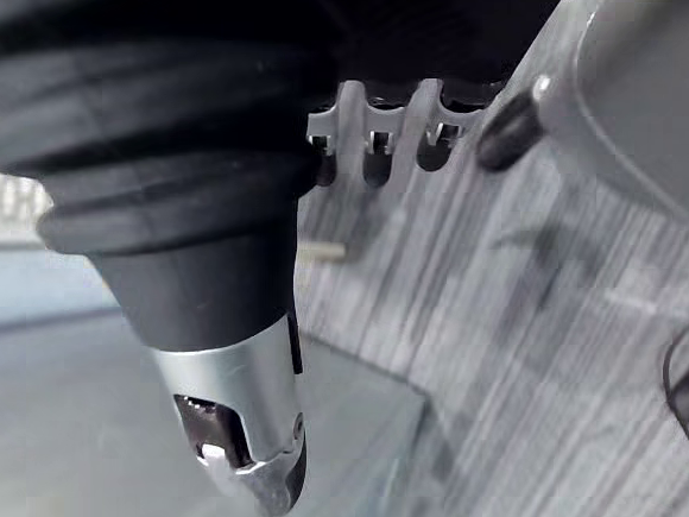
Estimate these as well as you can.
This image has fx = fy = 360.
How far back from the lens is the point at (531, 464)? about 57.9 centimetres
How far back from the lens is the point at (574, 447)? about 55.6 centimetres
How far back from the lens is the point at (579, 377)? about 54.8 centimetres
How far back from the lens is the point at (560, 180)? about 53.8 centimetres
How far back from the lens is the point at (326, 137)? about 14.7 centimetres
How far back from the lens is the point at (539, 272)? about 55.8 centimetres
